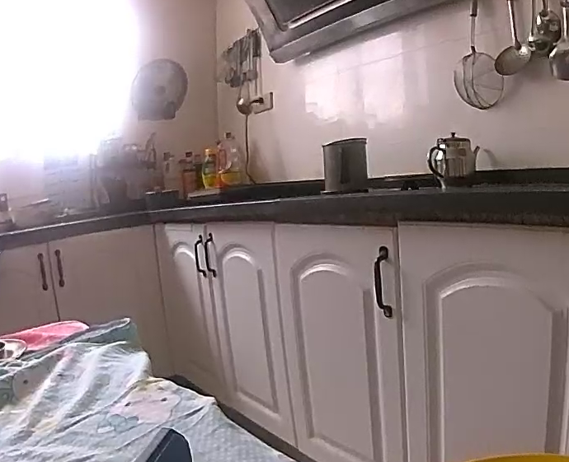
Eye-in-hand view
Q1. Judging by depth only, is point (478, 10) nearer to the viewer than point (133, 191)?
[1] No
[2] Yes
A1. [2]

Q2. Work out which of point (34, 354) and point (359, 4) is closer to the camera.
[1] point (359, 4)
[2] point (34, 354)
A2. [2]

Q3. Which is the more faraway one, point (21, 7) or point (280, 342)?
[1] point (21, 7)
[2] point (280, 342)
A3. [1]

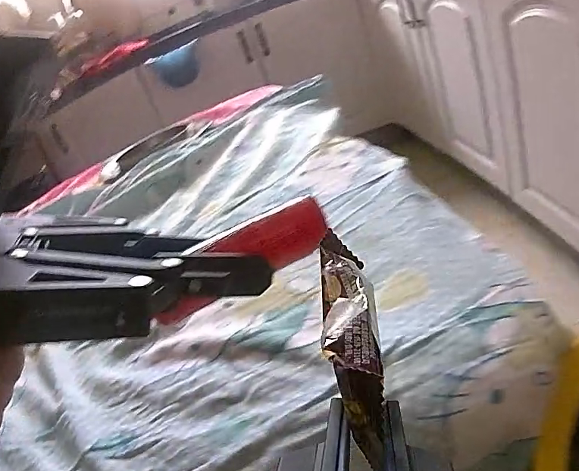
Q4. Judging by depth only, is point (389, 86) nearer to the viewer than point (568, 229)?
[1] Yes
[2] No
A4. [2]

Q5. Work out which of point (493, 225) and point (283, 10) is closer to the camera.
[1] point (493, 225)
[2] point (283, 10)
A5. [1]

Q6. Which is the more faraway one, point (566, 462) or point (314, 20)?
[1] point (566, 462)
[2] point (314, 20)
A6. [2]

